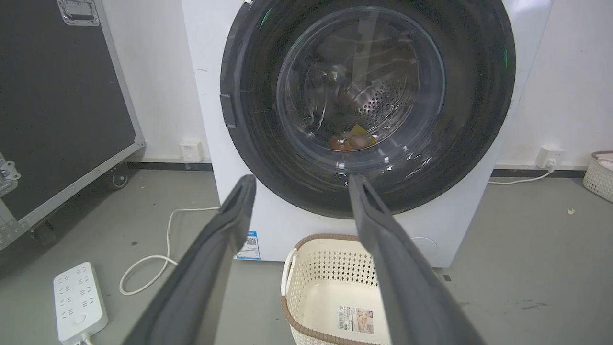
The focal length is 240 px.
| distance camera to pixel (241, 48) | 38.5 cm. |
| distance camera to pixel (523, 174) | 106.6 cm. |
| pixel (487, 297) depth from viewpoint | 59.3 cm. |
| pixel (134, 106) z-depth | 106.0 cm. |
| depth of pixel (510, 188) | 101.1 cm. |
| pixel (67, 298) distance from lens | 57.1 cm. |
